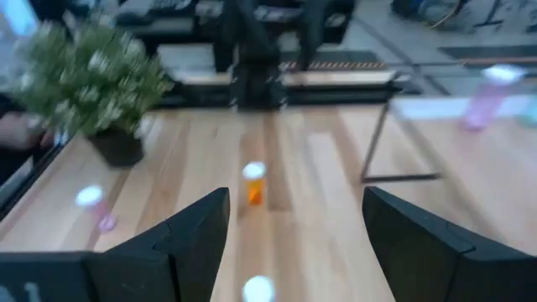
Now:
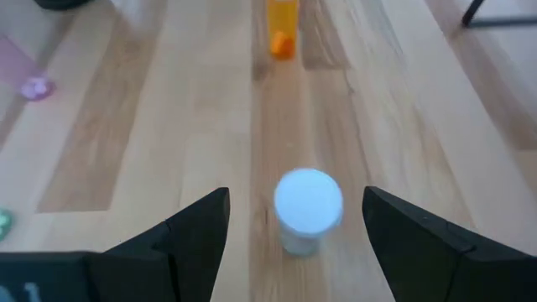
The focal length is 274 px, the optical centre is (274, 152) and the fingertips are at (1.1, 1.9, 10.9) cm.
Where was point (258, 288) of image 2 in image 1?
out of view
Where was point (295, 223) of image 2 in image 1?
out of view
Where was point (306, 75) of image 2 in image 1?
[268, 214]
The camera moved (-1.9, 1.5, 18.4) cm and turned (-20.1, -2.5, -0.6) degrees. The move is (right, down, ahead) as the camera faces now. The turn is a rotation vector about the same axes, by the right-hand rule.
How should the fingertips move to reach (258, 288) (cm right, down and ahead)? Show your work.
Same point in image 1: out of view, so can't triangulate
Depth by eye ≈ 14.3 cm
Right of the camera = (x - centre x) · depth / focal length = (258 - 274) · 14.3 / 274 = -0.8 cm
Down from the camera = (y - centre y) · depth / focal length = (288 - 152) · 14.3 / 274 = 7.1 cm
From the fingertips = (right, down, depth) - fingertips = (-0.8, 7.1, 14.3) - (1.1, 1.9, 10.9) = (-1.9, 5.2, 3.4) cm
Between the fingers? no
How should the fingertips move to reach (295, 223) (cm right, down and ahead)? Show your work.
Same point in image 1: out of view, so can't triangulate
Depth by eye ≈ 10.0 cm
Right of the camera = (x - centre x) · depth / focal length = (295 - 274) · 10.0 / 274 = 0.8 cm
Down from the camera = (y - centre y) · depth / focal length = (223 - 152) · 10.0 / 274 = 2.6 cm
From the fingertips = (right, down, depth) - fingertips = (0.8, 2.6, 10.0) - (1.1, 1.9, 10.9) = (-0.3, 0.7, -0.9) cm
Between the fingers? yes
